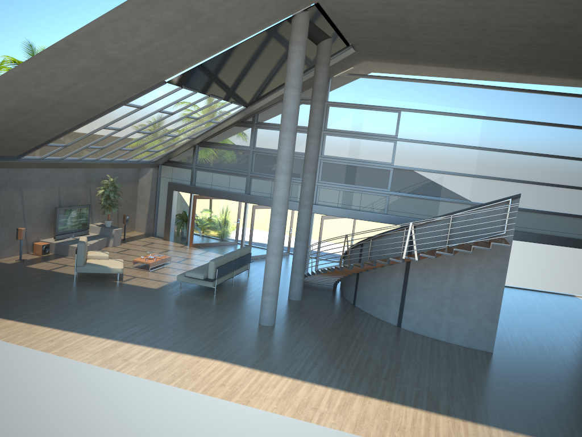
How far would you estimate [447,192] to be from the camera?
16.5 meters

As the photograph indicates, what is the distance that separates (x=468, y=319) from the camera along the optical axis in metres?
11.5

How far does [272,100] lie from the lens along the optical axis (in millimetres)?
17033

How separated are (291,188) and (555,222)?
8679 millimetres

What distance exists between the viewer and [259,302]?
13184 mm

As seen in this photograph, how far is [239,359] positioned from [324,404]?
2.06 meters

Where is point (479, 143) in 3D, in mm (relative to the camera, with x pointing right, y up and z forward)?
(6036, 2413, 16147)

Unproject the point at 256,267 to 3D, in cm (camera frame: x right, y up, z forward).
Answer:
(-115, -165, 1693)

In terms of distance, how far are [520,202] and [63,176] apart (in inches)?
583

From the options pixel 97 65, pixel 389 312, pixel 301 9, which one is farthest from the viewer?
pixel 389 312

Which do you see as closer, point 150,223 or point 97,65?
point 97,65

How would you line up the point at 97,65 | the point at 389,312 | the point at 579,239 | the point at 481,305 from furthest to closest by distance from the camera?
the point at 579,239, the point at 389,312, the point at 481,305, the point at 97,65

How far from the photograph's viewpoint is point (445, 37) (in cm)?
1220

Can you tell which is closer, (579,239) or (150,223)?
(579,239)

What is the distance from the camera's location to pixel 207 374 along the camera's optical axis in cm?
877

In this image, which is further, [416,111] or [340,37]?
[416,111]

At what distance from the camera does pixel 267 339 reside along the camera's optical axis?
10668 mm

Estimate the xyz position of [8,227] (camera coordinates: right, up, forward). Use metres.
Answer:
(-8.16, -0.27, 14.55)

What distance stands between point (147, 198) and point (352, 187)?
856cm

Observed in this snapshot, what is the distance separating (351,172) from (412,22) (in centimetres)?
644

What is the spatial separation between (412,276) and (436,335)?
1.46 meters

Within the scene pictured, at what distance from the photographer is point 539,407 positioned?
8988 millimetres

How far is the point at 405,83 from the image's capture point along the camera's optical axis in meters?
16.3
